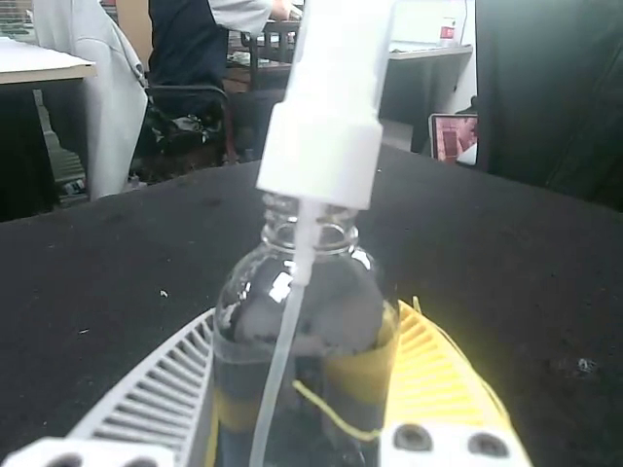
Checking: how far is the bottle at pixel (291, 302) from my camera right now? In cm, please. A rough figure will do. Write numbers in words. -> nine centimetres
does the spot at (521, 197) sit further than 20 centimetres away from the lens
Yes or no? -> yes
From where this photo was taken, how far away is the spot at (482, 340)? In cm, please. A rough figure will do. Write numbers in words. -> twenty-two centimetres
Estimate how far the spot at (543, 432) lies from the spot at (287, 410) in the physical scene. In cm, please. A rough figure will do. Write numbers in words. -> fourteen centimetres
